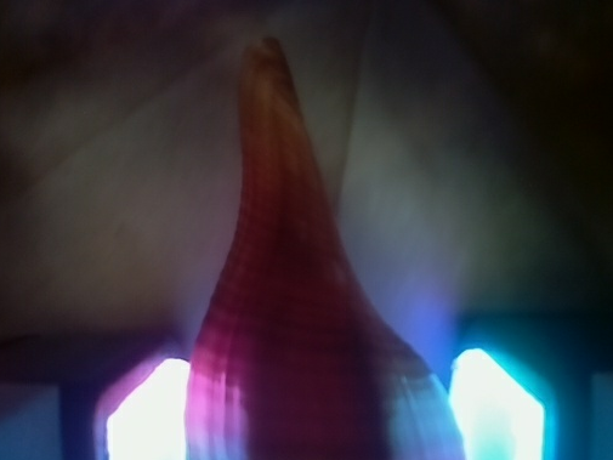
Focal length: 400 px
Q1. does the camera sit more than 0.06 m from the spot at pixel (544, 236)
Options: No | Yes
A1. Yes

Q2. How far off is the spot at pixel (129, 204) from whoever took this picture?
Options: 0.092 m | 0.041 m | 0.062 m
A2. 0.092 m

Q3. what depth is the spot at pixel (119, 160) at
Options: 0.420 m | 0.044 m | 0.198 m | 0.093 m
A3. 0.093 m

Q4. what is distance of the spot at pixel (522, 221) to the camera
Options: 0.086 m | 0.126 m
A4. 0.086 m

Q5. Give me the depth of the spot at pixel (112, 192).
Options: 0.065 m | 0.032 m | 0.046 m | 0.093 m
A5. 0.093 m

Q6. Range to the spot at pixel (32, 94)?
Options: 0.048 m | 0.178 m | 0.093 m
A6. 0.093 m

